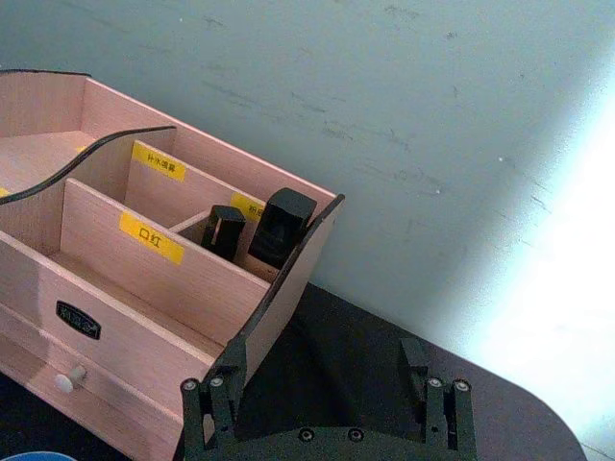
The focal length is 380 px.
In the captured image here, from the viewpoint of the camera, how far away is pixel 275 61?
0.378m

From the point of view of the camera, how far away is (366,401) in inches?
12.28

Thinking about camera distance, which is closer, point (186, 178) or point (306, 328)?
point (186, 178)

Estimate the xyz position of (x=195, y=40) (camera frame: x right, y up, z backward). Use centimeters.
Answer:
(-11.5, 19.9, -39.3)

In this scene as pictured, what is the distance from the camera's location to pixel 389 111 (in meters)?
0.364

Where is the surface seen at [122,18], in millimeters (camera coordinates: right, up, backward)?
(-198, 230, -406)

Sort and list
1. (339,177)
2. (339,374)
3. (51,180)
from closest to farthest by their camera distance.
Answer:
(51,180) → (339,374) → (339,177)

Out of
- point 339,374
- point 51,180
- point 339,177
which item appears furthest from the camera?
point 339,177

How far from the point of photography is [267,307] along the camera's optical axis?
211 mm

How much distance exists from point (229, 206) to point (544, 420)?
37.1 cm

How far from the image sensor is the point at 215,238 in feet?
0.814

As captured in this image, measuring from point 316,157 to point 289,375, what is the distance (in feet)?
0.717

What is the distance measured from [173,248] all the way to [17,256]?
0.265 feet

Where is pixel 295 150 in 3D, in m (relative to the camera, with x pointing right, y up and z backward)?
(-0.011, 0.086, -0.405)

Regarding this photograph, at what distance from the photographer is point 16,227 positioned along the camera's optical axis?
0.233 metres

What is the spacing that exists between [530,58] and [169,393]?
37.0cm

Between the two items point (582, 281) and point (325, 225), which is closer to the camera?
point (325, 225)

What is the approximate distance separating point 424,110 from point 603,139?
153 millimetres

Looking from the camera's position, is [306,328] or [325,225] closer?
[325,225]

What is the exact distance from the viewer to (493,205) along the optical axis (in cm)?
36.9

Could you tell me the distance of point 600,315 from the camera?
37.8cm

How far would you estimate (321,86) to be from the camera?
374mm

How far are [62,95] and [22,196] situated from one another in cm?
16.1
